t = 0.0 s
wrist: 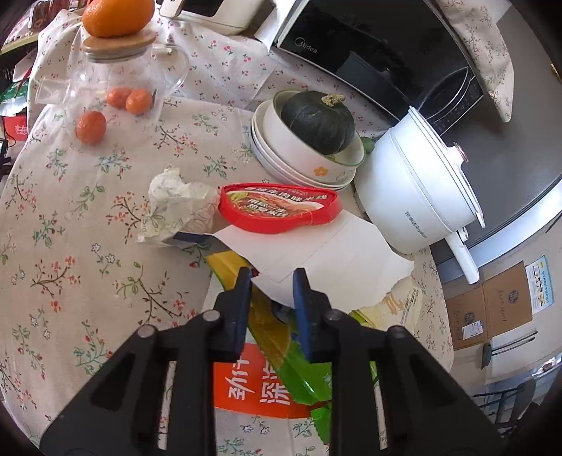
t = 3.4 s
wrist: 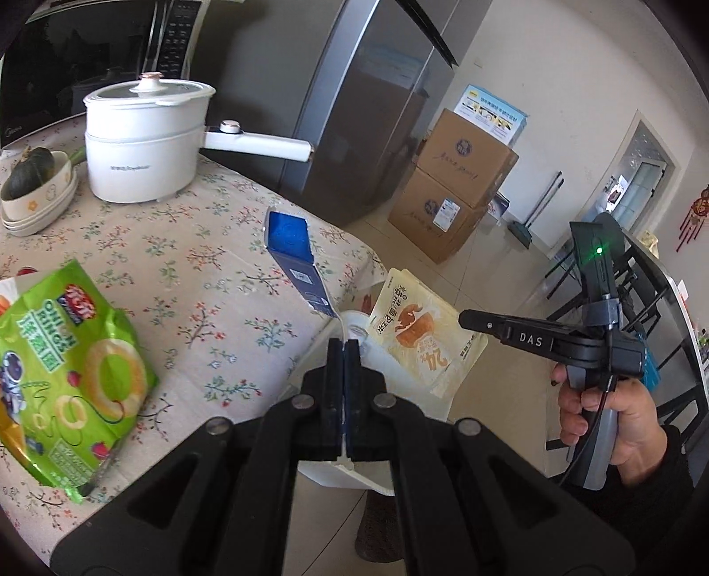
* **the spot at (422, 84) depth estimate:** 73.1 cm
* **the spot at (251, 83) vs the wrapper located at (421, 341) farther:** The spot at (251, 83)
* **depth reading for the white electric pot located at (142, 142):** 26.4 cm
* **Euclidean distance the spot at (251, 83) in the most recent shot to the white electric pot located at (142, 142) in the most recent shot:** 39.8 cm
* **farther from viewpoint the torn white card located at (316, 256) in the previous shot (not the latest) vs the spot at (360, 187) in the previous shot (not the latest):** The spot at (360, 187) in the previous shot (not the latest)
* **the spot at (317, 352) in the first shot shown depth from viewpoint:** 6.5 cm
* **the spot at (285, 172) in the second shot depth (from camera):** 60.5 cm
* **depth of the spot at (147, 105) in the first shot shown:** 22.4 cm
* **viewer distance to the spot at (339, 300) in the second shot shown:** 36.4 cm
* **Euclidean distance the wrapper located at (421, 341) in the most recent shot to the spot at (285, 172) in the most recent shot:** 50.7 cm
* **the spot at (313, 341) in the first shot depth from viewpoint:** 6.9 cm
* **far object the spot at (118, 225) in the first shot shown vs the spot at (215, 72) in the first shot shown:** The spot at (215, 72) in the first shot shown
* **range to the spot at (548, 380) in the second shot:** 90.6 cm
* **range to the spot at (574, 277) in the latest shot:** 202.6 cm
